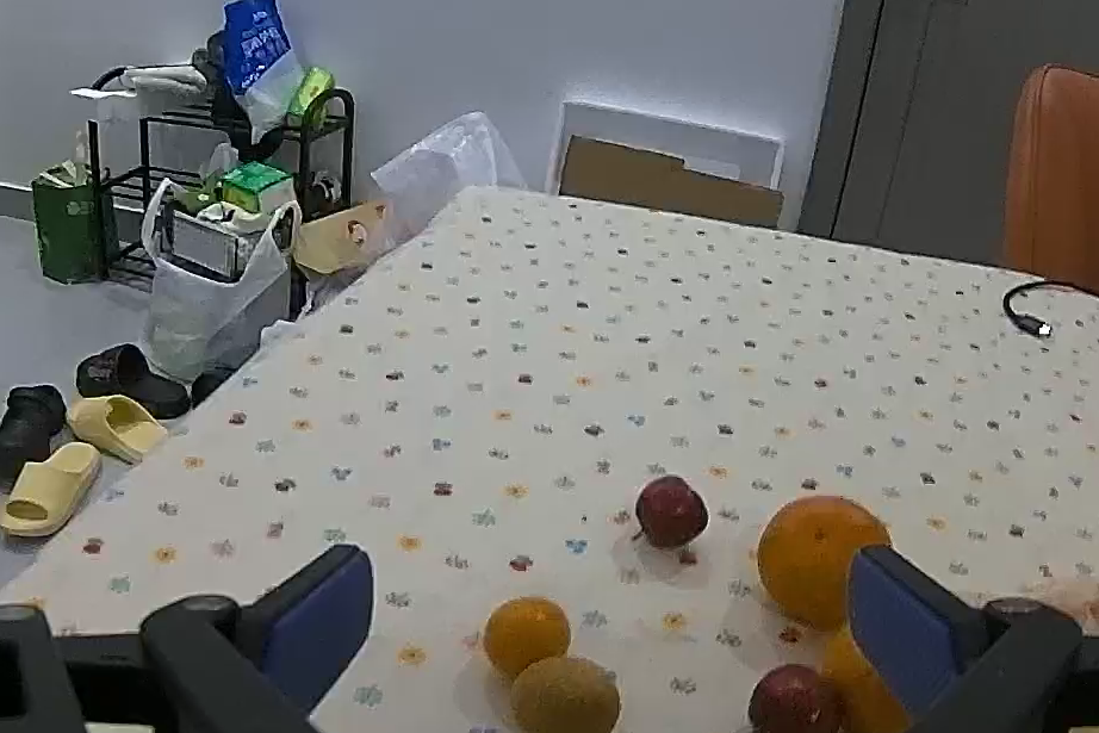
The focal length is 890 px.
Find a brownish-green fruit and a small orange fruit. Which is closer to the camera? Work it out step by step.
Brownish-green fruit: pixel (562, 695), depth ~ 21.0 cm
Small orange fruit: pixel (806, 550), depth ~ 26.1 cm
Comparison: 21.0 < 26.1
Closer: brownish-green fruit
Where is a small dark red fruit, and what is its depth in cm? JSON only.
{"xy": [793, 706], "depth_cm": 21.6}
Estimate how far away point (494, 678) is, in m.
0.24
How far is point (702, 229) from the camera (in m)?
0.59
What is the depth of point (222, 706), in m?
0.07
